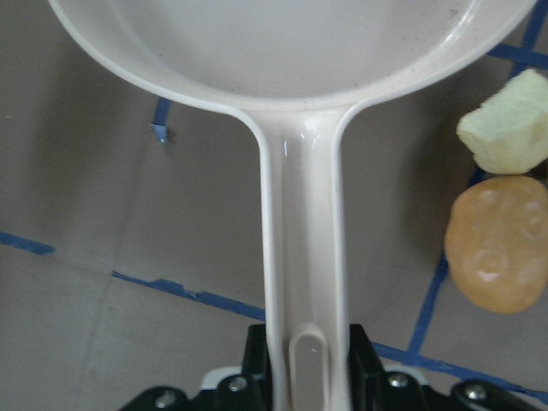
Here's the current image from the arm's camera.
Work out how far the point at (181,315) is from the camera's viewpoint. 32.2 centimeters.
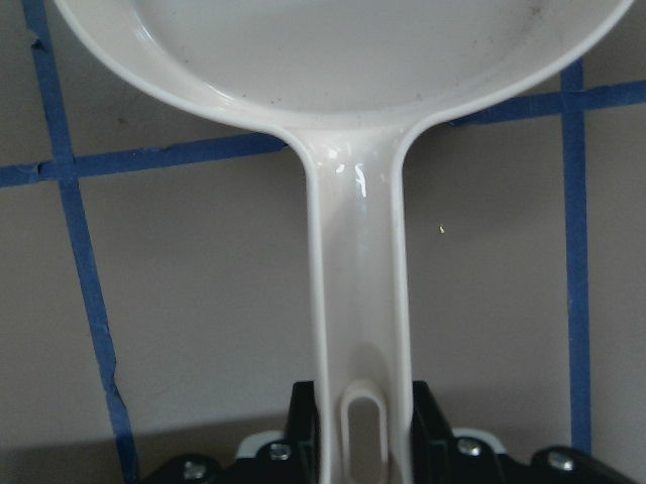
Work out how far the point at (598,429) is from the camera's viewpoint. 23.8 centimeters.
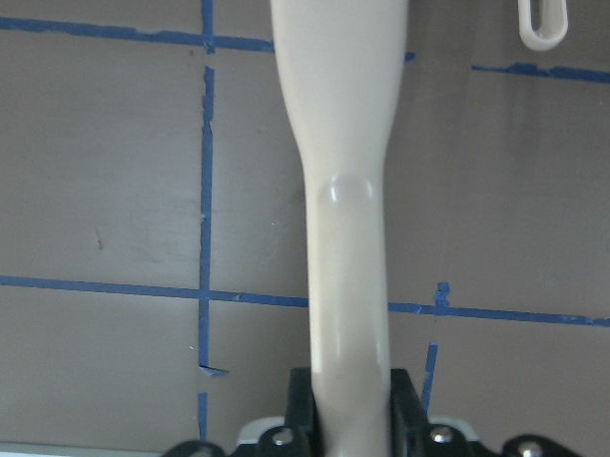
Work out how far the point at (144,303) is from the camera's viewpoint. 47.1 centimeters.
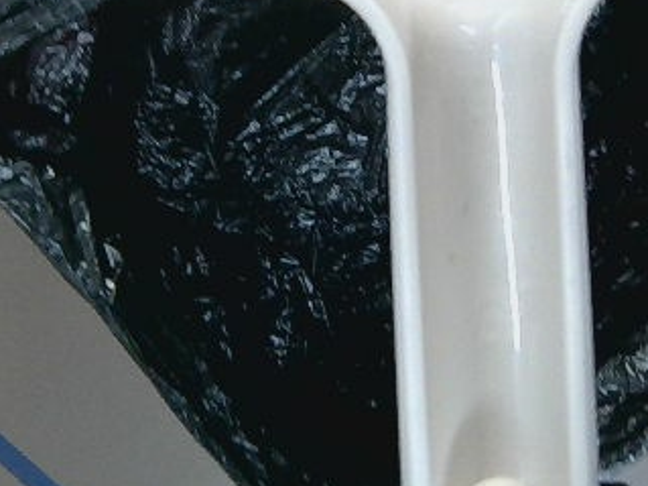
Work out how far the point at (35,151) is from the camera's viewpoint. 29.9 centimeters.
